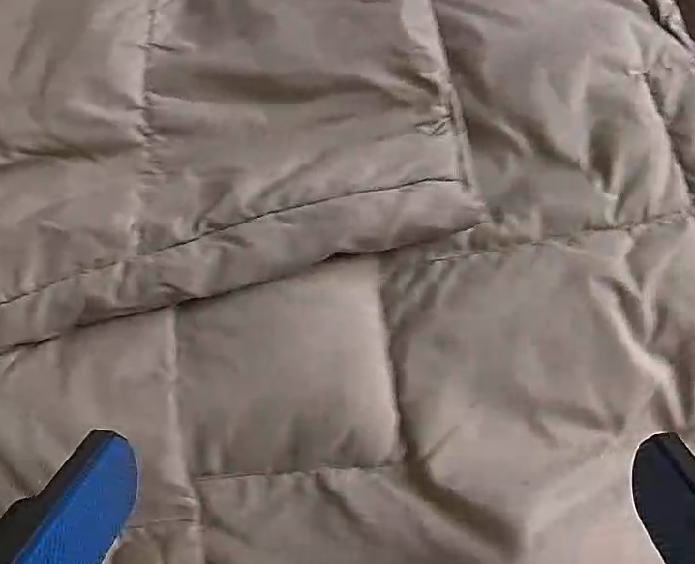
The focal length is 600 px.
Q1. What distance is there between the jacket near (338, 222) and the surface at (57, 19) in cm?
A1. 13.2cm

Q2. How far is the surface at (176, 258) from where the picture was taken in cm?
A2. 15.9cm

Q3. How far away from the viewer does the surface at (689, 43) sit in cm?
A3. 18.4cm

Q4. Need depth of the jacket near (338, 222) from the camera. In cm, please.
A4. 16.3cm

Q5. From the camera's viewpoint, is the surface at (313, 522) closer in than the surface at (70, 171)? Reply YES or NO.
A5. YES

